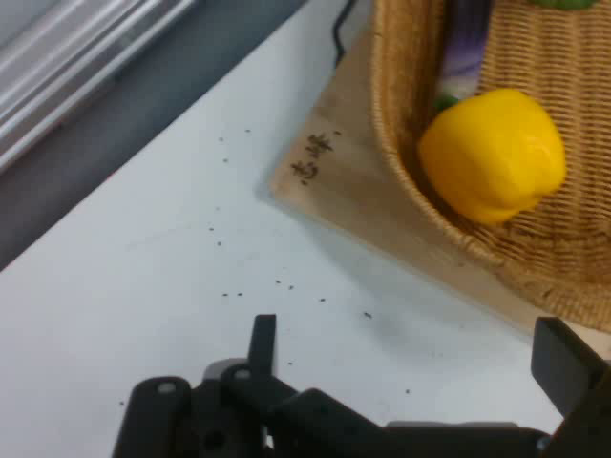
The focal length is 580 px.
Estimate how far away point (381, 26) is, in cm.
38.0
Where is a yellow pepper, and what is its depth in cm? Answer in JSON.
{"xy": [494, 156], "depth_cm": 35.1}
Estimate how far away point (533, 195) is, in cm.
35.6
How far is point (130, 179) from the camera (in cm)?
43.2
